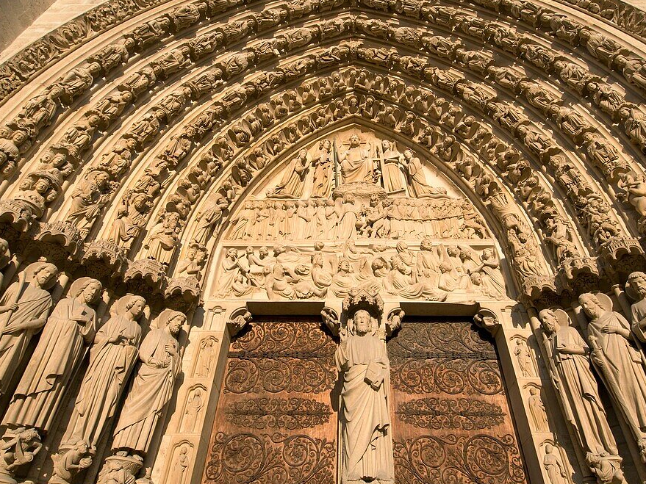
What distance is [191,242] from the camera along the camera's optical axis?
5.74 metres

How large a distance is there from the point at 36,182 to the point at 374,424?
13.0ft

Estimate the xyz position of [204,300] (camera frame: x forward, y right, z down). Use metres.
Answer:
(5.62, -1.38, 0.68)

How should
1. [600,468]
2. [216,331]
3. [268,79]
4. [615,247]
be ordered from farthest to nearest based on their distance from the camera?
[268,79] → [216,331] → [615,247] → [600,468]

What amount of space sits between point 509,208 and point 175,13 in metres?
5.09

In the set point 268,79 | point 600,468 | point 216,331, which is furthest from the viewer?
point 268,79

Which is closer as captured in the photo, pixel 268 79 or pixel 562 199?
pixel 562 199

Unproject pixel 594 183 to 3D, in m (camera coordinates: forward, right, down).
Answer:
(5.25, 3.05, -0.65)

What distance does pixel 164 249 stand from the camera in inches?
210

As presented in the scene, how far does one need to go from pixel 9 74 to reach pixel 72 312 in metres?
2.91

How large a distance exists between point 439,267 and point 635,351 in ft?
7.29

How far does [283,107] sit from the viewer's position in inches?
282

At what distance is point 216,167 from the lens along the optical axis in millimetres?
6414

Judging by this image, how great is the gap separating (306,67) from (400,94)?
1492mm

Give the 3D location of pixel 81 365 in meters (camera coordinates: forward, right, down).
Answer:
(4.33, -2.16, 1.11)

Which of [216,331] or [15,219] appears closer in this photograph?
[15,219]

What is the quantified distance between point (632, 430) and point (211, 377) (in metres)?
3.80

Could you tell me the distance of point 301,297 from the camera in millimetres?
5558

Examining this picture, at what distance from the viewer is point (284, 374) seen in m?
5.28

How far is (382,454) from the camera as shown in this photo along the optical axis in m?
4.00

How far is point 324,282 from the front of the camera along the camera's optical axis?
18.4ft

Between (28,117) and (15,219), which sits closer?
(15,219)

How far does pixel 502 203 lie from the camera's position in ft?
19.6
